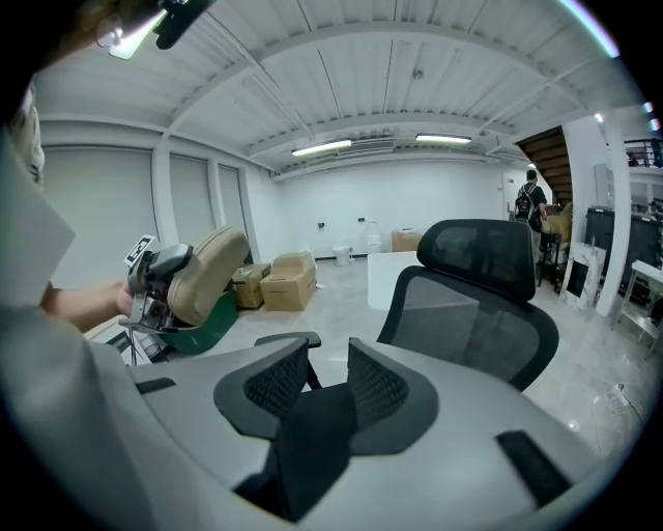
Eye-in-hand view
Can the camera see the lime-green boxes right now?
no
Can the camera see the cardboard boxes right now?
yes
